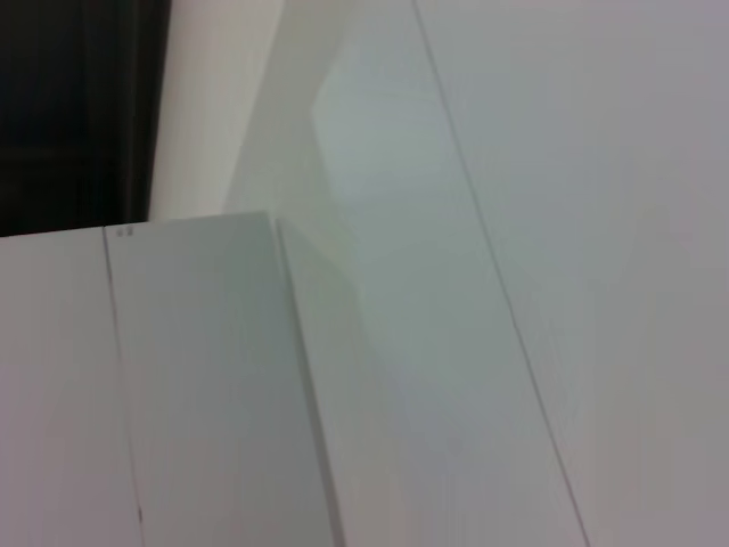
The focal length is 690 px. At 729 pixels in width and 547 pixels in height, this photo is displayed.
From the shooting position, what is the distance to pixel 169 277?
157.8 cm

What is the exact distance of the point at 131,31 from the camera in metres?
2.859

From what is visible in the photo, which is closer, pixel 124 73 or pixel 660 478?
pixel 660 478

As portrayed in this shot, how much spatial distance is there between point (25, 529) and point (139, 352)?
1.306 feet

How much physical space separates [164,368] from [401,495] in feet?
2.159

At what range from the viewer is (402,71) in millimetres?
911

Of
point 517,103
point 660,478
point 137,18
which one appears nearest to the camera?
point 660,478

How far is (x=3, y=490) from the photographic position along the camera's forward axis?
1366mm

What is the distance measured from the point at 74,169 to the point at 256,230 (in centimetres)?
325.5

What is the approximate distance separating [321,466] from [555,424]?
0.876 m

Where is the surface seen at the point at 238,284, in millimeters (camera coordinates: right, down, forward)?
(-310, 20, 1601)

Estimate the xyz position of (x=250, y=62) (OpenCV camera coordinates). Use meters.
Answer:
(-0.303, -0.531, 1.723)

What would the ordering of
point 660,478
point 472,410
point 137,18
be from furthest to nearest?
point 137,18, point 472,410, point 660,478

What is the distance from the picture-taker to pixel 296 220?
1.509 metres

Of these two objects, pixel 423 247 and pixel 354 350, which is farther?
pixel 354 350

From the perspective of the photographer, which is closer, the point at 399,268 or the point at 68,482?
the point at 399,268

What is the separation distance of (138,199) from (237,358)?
8.271 feet

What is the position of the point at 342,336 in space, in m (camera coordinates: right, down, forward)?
(-0.057, 0.116, 1.316)

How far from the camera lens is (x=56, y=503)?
1377mm

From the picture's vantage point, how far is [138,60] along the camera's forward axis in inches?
114.74

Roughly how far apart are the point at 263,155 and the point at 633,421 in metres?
1.264

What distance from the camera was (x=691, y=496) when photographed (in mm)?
554

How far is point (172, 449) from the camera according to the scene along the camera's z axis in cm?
145.1
